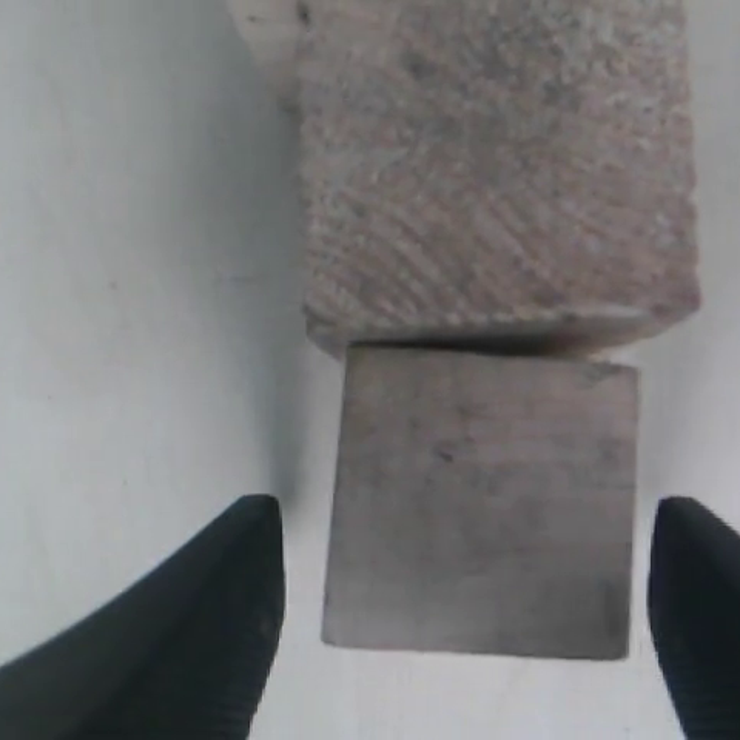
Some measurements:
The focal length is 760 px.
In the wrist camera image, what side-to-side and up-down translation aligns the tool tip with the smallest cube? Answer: Right: 0.2 cm, up: 2.1 cm
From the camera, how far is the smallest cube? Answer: 9.4 cm
